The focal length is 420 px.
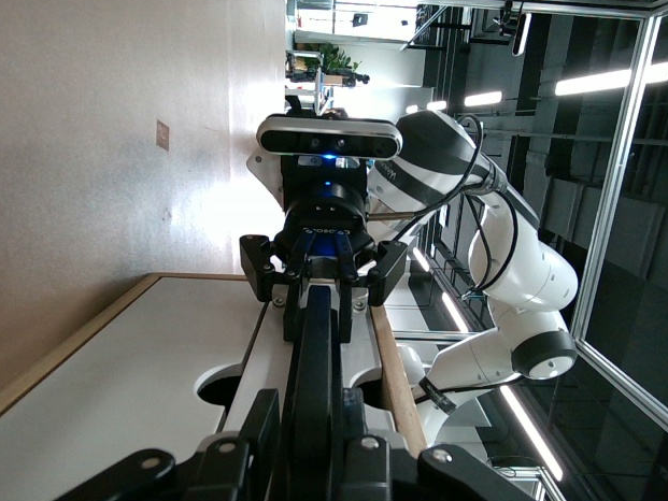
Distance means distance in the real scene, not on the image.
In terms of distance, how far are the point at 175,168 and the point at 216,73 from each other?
0.693ft

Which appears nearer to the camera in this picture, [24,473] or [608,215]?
[24,473]

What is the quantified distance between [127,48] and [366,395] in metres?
0.313

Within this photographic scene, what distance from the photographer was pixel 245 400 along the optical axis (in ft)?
0.663

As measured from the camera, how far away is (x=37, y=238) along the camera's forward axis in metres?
0.232

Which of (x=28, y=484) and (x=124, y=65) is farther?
(x=124, y=65)

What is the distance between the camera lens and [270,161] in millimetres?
328

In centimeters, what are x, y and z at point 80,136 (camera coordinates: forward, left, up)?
(26.9, 16.4, 7.4)

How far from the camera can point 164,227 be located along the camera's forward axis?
0.417m

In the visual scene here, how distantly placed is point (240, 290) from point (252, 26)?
654mm

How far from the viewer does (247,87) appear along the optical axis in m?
0.794

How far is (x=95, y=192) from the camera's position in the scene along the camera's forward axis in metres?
0.291

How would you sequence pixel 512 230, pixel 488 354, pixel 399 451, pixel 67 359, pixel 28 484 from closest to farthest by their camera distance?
pixel 399 451 → pixel 28 484 → pixel 67 359 → pixel 512 230 → pixel 488 354

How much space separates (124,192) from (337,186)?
0.555ft

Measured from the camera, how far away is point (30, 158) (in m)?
0.225

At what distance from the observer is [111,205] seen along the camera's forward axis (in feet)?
1.028

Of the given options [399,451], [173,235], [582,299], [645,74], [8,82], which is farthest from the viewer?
[582,299]

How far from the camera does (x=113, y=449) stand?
0.563 ft

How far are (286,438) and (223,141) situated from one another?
548 millimetres

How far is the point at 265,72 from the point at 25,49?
832 mm

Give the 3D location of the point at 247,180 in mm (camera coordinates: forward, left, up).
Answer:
(831, 171, 140)

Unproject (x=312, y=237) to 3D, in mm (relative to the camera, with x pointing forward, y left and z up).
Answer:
(297, 15, 9)

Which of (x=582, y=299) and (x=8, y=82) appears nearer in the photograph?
(x=8, y=82)
